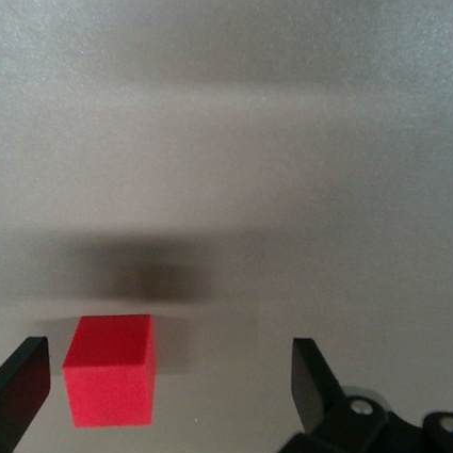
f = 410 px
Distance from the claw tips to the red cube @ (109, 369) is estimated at 3 centimetres.
